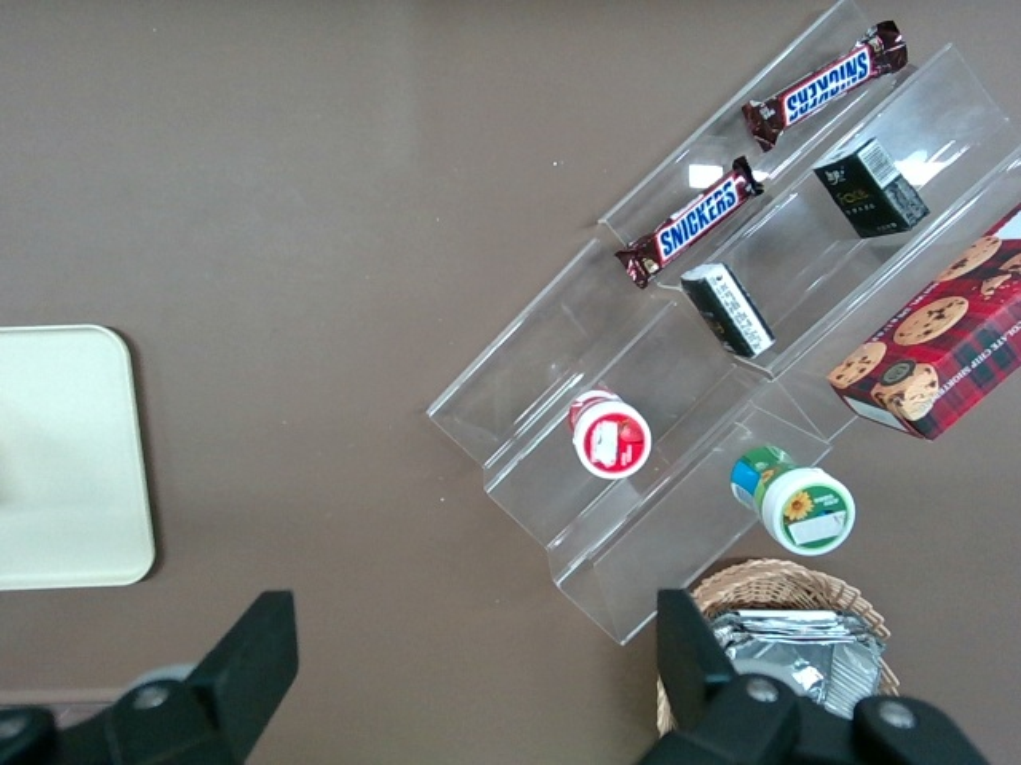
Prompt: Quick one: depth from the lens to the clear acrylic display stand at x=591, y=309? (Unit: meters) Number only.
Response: 0.600

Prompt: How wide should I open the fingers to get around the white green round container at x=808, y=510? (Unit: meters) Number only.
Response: 0.046

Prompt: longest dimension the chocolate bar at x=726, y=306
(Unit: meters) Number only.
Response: 0.072

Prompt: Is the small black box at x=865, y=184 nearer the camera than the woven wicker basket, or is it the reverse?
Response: small black box

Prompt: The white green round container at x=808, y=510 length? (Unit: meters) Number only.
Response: 0.085

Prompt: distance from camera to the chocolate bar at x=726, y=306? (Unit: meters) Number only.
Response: 0.425

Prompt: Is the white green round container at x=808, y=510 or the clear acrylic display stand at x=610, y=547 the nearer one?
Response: white green round container

